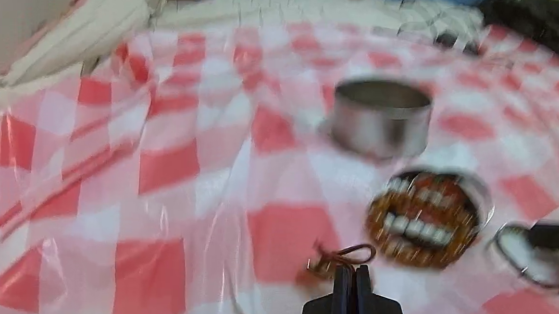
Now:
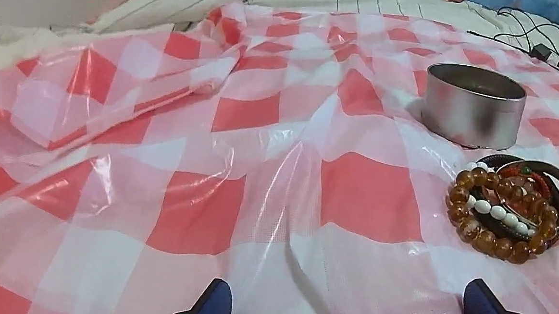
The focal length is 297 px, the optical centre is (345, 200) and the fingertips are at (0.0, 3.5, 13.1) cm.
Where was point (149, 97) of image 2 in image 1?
[74, 161]
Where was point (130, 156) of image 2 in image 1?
[72, 235]
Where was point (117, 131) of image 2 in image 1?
[51, 204]
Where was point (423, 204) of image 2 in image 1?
[345, 234]
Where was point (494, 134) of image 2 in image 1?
[405, 142]
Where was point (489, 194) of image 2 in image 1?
[405, 208]
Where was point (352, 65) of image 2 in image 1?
[260, 97]
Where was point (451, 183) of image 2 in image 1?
[368, 206]
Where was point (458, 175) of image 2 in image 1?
[373, 200]
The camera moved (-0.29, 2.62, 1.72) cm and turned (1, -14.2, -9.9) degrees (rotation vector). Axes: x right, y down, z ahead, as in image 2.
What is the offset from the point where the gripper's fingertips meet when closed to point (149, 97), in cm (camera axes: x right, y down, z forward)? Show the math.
Same point in image 1: (74, 161)
Lens distortion: too large to triangulate
Depth by eye ≈ 21.5 cm
Right of the camera ≈ -17.8 cm
Down from the camera ≈ -9.4 cm
From the fingertips = (right, down, depth) - fingertips = (-17.8, -9.4, 21.5) - (0.0, 3.5, 13.1) = (-17.8, -12.9, 8.4) cm
Between the fingers? no
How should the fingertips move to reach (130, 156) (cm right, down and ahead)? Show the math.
Same point in image 1: (72, 235)
Lens distortion: too large to triangulate
Depth by eye ≈ 15.6 cm
Right of the camera ≈ -14.2 cm
Down from the camera ≈ -2.9 cm
From the fingertips = (right, down, depth) - fingertips = (-14.2, -2.9, 15.6) - (0.0, 3.5, 13.1) = (-14.2, -6.4, 2.5) cm
Between the fingers? no
